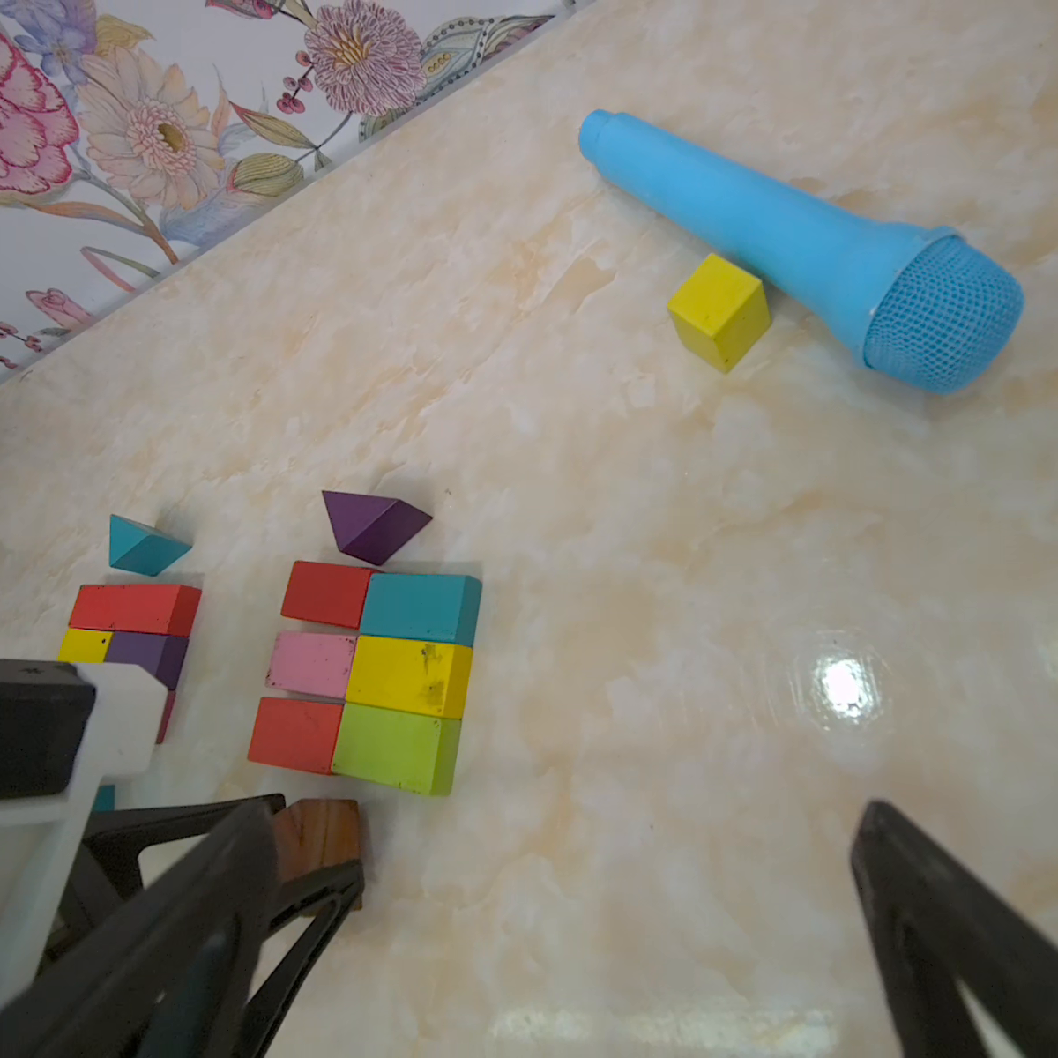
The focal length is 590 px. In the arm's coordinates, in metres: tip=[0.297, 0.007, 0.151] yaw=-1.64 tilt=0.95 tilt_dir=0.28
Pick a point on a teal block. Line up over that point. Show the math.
Teal block: pixel (426, 607)
Spot straight below the gripper: (736, 812)
Offset right in the picture ≈ -0.135 m
Offset up in the picture ≈ 0.080 m
Picture right, in the arm's axes = (cos(yaw), sin(yaw)) = (cos(-1.64), sin(-1.64)) = (-0.069, -0.998)
Picture up, in the arm's axes = (-sin(yaw), cos(yaw)) = (0.998, -0.069)
Move = offset right × picture right + offset up × picture up = -0.135 × (-0.069, -0.998) + 0.080 × (0.998, -0.069) = (0.089, 0.129) m
Target = tip + move = (0.297, 0.007) + (0.089, 0.129) = (0.386, 0.136) m
Distance to move = √(0.089² + 0.129²) = 0.157 m
Lined up already (within 0.02 m)? 0.157 ≥ 0.02, so no
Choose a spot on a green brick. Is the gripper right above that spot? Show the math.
Green brick: pixel (397, 747)
Spot straight below the gripper: (736, 812)
Offset right in the picture ≈ -0.146 m
Offset up in the picture ≈ 0.021 m
Picture right, in the arm's axes = (cos(yaw), sin(yaw)) = (cos(-1.64), sin(-1.64)) = (-0.069, -0.998)
Picture up, in the arm's axes = (-sin(yaw), cos(yaw)) = (0.998, -0.069)
Move = offset right × picture right + offset up × picture up = -0.146 × (-0.069, -0.998) + 0.021 × (0.998, -0.069) = (0.031, 0.144) m
Target = tip + move = (0.297, 0.007) + (0.031, 0.144) = (0.328, 0.151) m
Distance to move = √(0.031² + 0.144²) = 0.147 m
Lined up (within 0.02 m)? 0.147 ≥ 0.02, so no
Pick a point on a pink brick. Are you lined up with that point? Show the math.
Pink brick: pixel (314, 655)
Spot straight below the gripper: (736, 812)
Offset right in the picture ≈ -0.206 m
Offset up in the picture ≈ 0.064 m
Picture right, in the arm's axes = (cos(yaw), sin(yaw)) = (cos(-1.64), sin(-1.64)) = (-0.069, -0.998)
Picture up, in the arm's axes = (-sin(yaw), cos(yaw)) = (0.998, -0.069)
Move = offset right × picture right + offset up × picture up = -0.206 × (-0.069, -0.998) + 0.064 × (0.998, -0.069) = (0.078, 0.201) m
Target = tip + move = (0.297, 0.007) + (0.078, 0.201) = (0.375, 0.208) m
Distance to move = √(0.078² + 0.201²) = 0.216 m
Lined up (within 0.02 m)? 0.216 ≥ 0.02, so no
